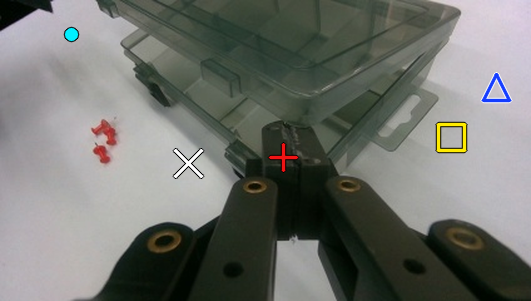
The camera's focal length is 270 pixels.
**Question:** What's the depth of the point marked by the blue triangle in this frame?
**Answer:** 17.3 cm

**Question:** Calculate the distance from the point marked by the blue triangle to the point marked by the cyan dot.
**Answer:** 43.4 cm

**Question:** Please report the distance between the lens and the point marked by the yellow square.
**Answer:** 16.3 cm

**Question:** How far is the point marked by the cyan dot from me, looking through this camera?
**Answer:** 33.5 cm

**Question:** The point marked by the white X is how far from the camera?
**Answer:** 19.3 cm

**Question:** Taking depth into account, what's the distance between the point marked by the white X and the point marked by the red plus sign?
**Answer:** 12.5 cm

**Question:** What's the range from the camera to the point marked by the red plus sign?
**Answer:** 8.3 cm

